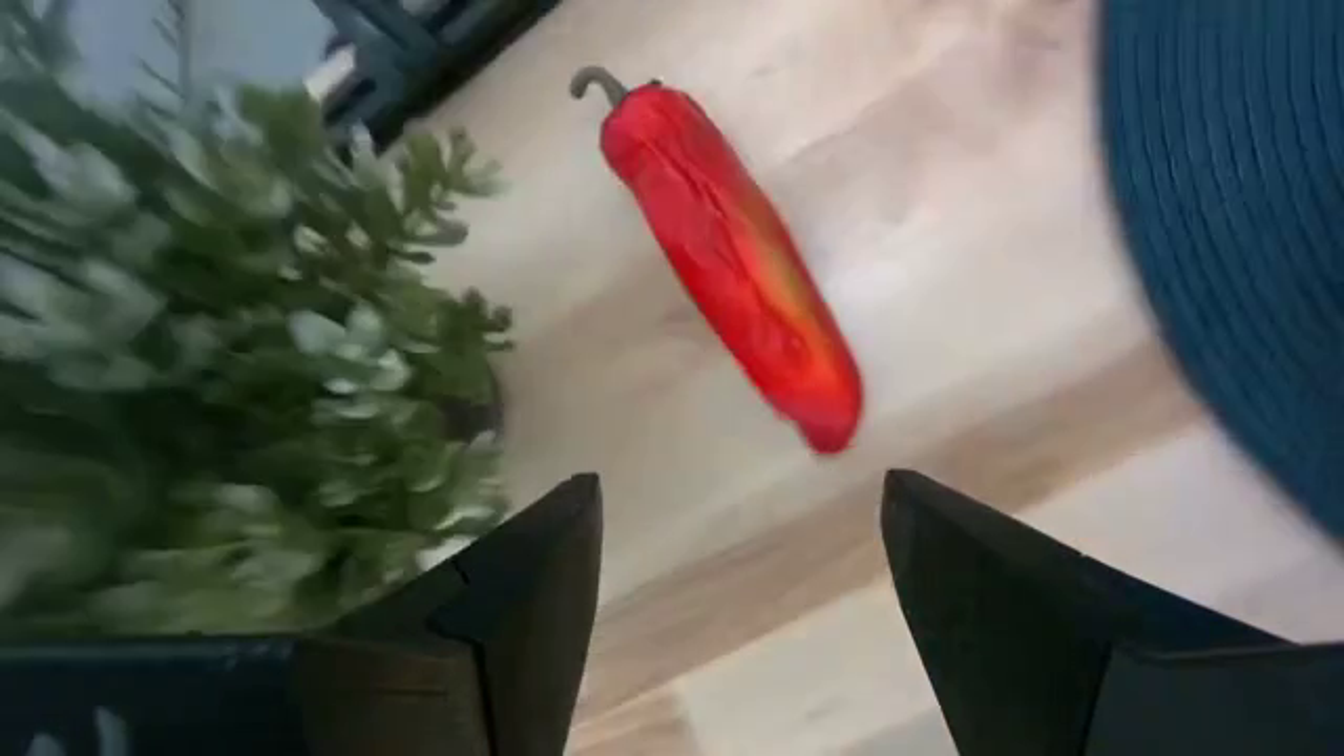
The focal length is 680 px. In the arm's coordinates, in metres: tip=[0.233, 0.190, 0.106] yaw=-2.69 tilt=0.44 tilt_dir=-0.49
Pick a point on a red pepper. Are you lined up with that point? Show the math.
Red pepper: pixel (729, 263)
Spot straight below the gripper: (804, 446)
Gap right in the image ≈ -0.019 m
Gap up in the image ≈ 0.055 m
Image right, in the arm's axes = (cos(yaw), sin(yaw)) = (cos(-2.69), sin(-2.69)) = (-0.900, -0.436)
Image up, in the arm's axes = (-sin(yaw), cos(yaw)) = (0.436, -0.900)
Move = gap right × image right + gap up × image up = -0.019 × (-0.900, -0.436) + 0.055 × (0.436, -0.900) = (0.041, -0.041) m
New position = tip + move = (0.233, 0.190) + (0.041, -0.041) = (0.274, 0.149) m
Length of the move = √(0.041² + (-0.041)²) = 0.058 m
Lined up (within 0.02 m)? 0.058 ≥ 0.02, so no
